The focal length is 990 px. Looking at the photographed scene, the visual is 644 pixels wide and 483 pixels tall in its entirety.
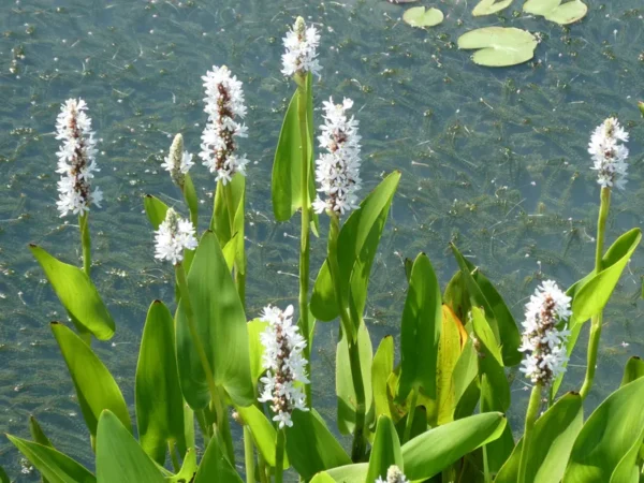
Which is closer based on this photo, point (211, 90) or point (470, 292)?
point (211, 90)

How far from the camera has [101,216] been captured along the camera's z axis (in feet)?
12.6

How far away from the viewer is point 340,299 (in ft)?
7.34

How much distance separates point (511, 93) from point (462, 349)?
91.8 inches

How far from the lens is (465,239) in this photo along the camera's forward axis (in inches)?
155

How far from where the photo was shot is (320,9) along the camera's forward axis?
16.0 feet

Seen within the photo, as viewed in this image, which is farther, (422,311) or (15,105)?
(15,105)

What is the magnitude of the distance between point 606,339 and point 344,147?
2.11m

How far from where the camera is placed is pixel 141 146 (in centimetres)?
410

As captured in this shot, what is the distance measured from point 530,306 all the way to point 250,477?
1050 mm

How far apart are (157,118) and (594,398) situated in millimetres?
2111

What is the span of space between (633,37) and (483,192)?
139 centimetres

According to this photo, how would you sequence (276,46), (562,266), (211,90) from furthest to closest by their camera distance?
(276,46), (562,266), (211,90)

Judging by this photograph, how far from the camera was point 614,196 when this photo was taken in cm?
412

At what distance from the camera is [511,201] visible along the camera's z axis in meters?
4.05

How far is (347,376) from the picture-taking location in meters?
2.68

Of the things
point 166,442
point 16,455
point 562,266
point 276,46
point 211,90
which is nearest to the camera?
point 211,90

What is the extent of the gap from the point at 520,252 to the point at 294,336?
238 cm

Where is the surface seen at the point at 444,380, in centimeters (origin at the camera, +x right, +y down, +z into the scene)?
(31, 35, 248)

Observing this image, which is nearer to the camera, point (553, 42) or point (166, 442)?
point (166, 442)

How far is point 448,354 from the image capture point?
8.09 ft

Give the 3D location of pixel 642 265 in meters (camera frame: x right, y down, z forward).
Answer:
(1.26, 0.09, 3.87)

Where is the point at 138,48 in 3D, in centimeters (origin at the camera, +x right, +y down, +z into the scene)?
(-85, -89, 456)
